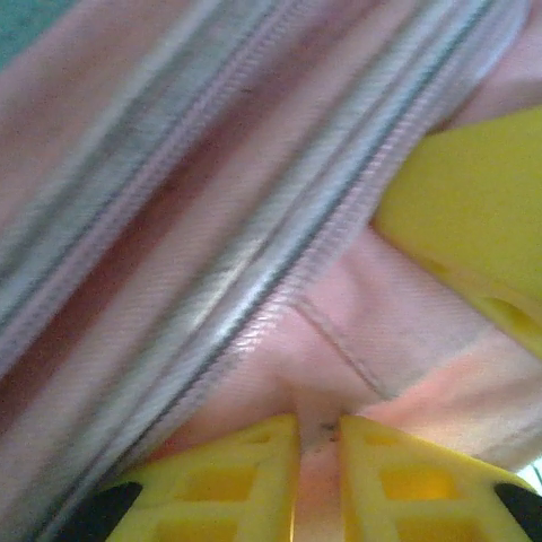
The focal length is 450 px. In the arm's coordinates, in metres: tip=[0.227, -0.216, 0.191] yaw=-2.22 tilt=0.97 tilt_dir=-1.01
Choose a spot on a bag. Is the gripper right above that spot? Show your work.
Bag: at (172, 277)
Spot straight below the gripper: (314, 436)
Error right in the picture ≈ -0.036 m
Error up in the picture ≈ 0.021 m
Picture right, in the arm's axes = (cos(yaw), sin(yaw)) = (cos(-2.22), sin(-2.22)) = (-0.605, -0.797)
Picture up, in the arm's axes = (-sin(yaw), cos(yaw)) = (0.797, -0.605)
Move = error right · picture right + error up · picture up = -0.036 · (-0.605, -0.797) + 0.021 · (0.797, -0.605) = (0.039, 0.016) m
Target = tip + move = (0.227, -0.216) + (0.039, 0.016) = (0.266, -0.200) m
Distance to move = √(0.039² + 0.016²) = 0.042 m
Lined up (within 0.02 m)? 0.042 ≥ 0.02, so no
